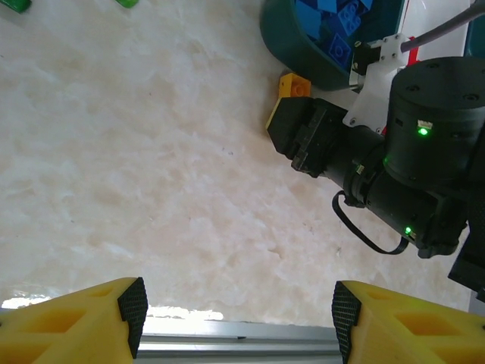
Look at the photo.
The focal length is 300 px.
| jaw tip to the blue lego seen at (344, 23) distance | 40 cm |
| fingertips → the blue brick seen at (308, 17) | 33 cm |
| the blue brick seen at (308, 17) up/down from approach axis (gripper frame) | 9 cm up |
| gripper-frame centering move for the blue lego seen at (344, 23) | 13 cm right, 9 cm up |
